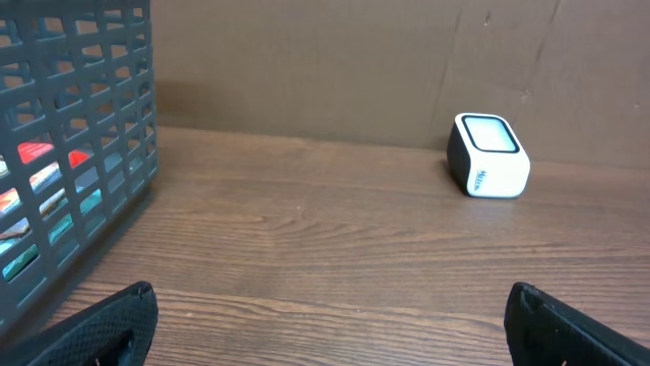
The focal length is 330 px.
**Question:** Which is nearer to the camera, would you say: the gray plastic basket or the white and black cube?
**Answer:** The gray plastic basket

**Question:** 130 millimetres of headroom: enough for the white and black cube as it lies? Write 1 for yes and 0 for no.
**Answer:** 1

